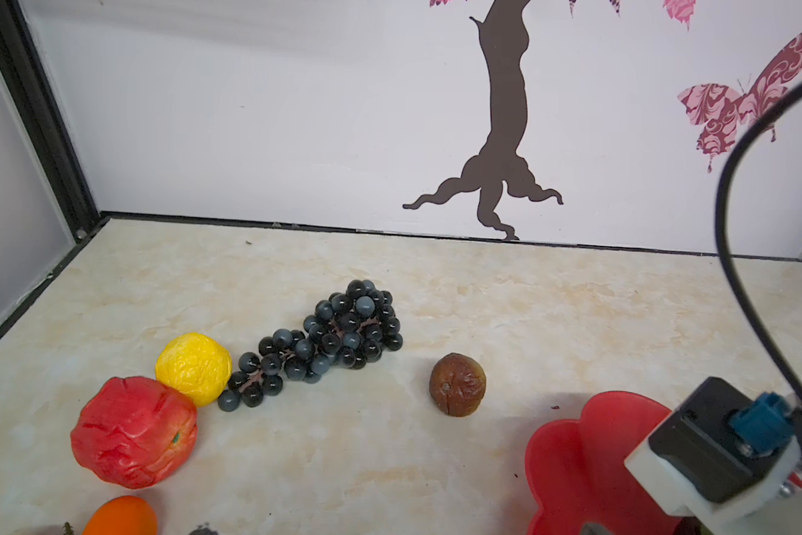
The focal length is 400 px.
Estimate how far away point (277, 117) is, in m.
0.521
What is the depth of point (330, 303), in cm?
37.5
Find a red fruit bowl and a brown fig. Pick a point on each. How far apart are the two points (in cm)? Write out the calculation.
Red fruit bowl: pixel (584, 487), depth ~ 31.4 cm
Brown fig: pixel (456, 377), depth ~ 34.5 cm
Difference in the image plane ~ 12.2 cm
Depth difference = 34.5 - 31.4 = 3.1 cm
Straight-line distance = sqrt(difference in the image plane**2 + depth difference**2) = sqrt(12.2**2 + 3.1**2) = 12.6 cm
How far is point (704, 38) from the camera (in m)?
0.516
